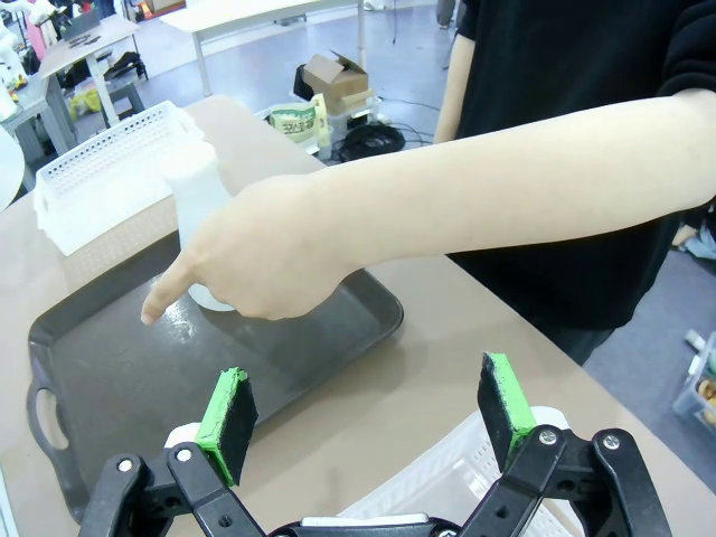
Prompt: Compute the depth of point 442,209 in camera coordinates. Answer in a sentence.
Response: From where the picture was taken, point 442,209 is about 209 millimetres away.

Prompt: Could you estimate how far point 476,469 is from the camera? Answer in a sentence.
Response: Measured from the camera, point 476,469 is 317 millimetres away.

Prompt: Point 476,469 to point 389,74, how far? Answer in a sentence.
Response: The distance from point 476,469 to point 389,74 is 3106 millimetres.

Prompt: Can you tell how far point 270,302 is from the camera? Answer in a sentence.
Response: Relative to the camera, point 270,302 sits at a depth of 241 millimetres.

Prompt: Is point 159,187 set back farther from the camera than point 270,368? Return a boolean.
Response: true

